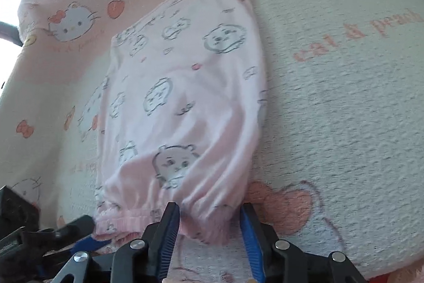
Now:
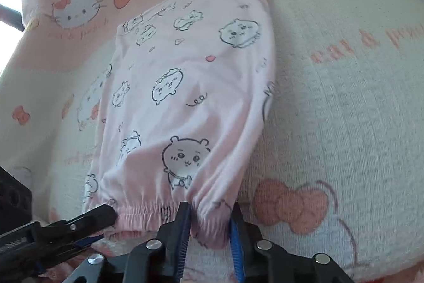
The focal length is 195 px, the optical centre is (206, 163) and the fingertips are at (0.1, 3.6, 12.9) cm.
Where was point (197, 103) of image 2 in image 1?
[184, 111]
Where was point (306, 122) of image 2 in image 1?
[289, 123]
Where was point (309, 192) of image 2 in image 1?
[294, 193]
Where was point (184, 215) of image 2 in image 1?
[170, 216]
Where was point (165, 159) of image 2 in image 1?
[157, 167]
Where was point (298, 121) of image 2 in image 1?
[281, 123]
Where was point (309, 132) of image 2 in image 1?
[292, 133]
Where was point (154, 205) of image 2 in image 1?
[147, 208]
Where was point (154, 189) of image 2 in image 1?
[147, 194]
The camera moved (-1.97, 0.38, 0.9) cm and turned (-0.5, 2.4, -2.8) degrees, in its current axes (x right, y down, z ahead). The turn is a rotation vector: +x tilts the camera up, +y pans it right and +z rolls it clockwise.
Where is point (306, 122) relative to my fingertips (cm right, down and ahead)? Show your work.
In image 1: (289, 123)
Lens distortion: too large to triangulate
Depth by eye ≈ 12.5 cm
Right of the camera ≈ 7.2 cm
Down from the camera ≈ -2.9 cm
From the fingertips = (right, down, depth) - fingertips = (7.2, -2.9, 12.5) - (0.1, 3.6, 12.9) = (7.1, -6.5, -0.4) cm
Between the fingers? no
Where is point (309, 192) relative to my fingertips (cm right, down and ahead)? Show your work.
In image 1: (294, 193)
Lens distortion: too large to triangulate
Depth by eye ≈ 11.6 cm
Right of the camera ≈ 6.9 cm
Down from the camera ≈ 1.9 cm
From the fingertips = (right, down, depth) - fingertips = (6.9, 1.9, 11.6) - (0.1, 3.6, 12.9) = (6.8, -1.7, -1.3) cm
Between the fingers? no
